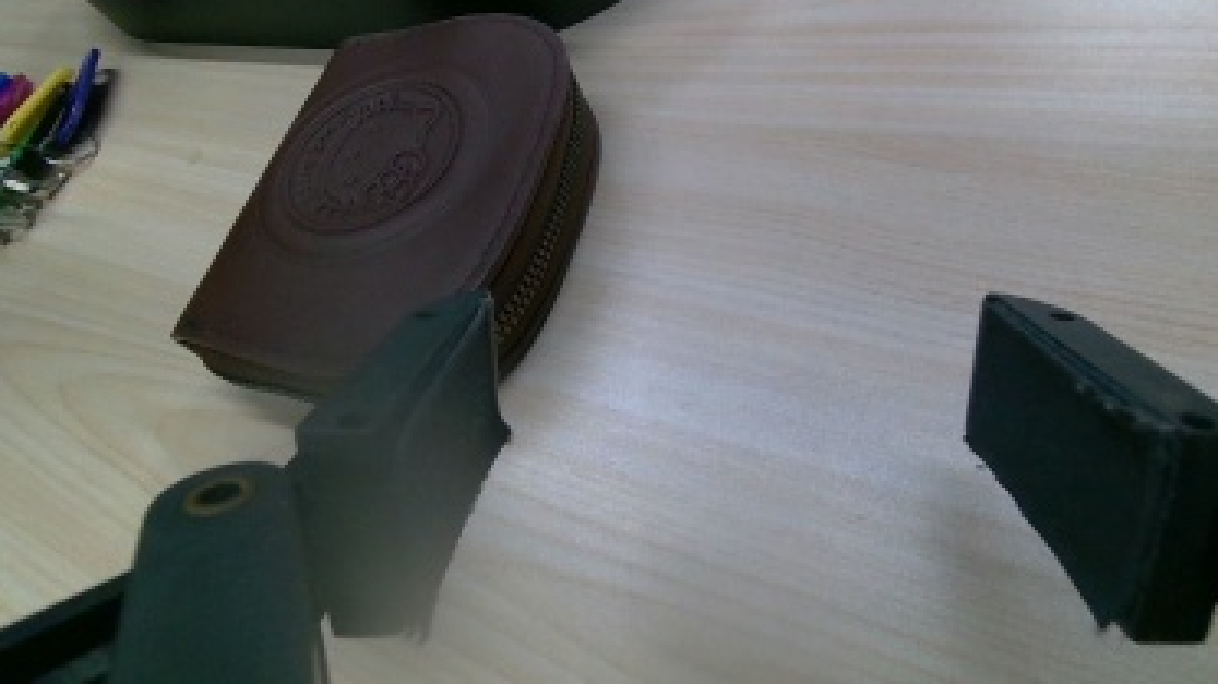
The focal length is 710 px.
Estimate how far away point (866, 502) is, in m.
0.132
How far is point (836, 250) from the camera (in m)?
0.160
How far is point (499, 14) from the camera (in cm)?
19.1
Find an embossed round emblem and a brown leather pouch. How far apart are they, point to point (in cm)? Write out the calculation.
Embossed round emblem: pixel (374, 148), depth ≈ 17.5 cm
Brown leather pouch: pixel (417, 201), depth ≈ 16.1 cm
Difference in the image plane ≈ 2.1 cm
Depth difference = 17.5 - 16.1 = 1.4 cm
Straight-line distance = √(difference in the image plane² + depth difference²) = √(2.1² + 1.4²) = 2.5 cm
